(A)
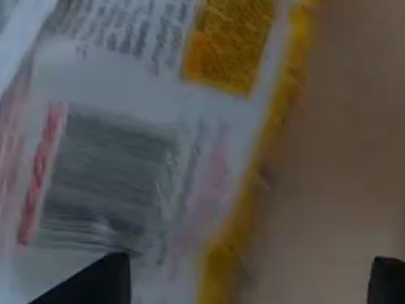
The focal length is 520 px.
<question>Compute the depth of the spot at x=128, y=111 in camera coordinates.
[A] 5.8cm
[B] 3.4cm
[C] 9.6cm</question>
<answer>[C] 9.6cm</answer>
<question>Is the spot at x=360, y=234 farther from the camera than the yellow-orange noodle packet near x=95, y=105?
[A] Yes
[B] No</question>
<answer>[A] Yes</answer>
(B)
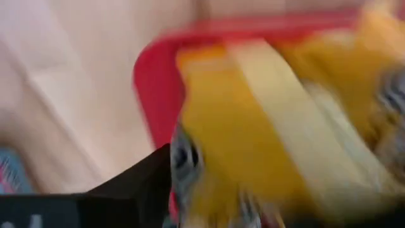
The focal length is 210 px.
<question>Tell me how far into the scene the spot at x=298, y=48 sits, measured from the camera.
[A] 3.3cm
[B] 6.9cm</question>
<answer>[B] 6.9cm</answer>
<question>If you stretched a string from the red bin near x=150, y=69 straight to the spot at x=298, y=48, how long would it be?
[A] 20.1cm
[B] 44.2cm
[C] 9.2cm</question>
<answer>[C] 9.2cm</answer>
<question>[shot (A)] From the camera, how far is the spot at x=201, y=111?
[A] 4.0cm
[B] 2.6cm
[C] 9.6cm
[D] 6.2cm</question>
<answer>[C] 9.6cm</answer>
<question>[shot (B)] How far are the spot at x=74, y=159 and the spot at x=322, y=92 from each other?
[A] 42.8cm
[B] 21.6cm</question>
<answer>[B] 21.6cm</answer>
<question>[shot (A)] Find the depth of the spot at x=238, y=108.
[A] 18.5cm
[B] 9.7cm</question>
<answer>[B] 9.7cm</answer>
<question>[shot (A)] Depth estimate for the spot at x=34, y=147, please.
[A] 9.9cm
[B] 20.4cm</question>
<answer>[A] 9.9cm</answer>
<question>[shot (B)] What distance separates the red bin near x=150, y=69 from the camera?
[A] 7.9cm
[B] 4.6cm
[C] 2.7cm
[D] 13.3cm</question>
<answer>[D] 13.3cm</answer>
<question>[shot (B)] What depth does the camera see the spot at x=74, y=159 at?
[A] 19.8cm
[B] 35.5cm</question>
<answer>[A] 19.8cm</answer>
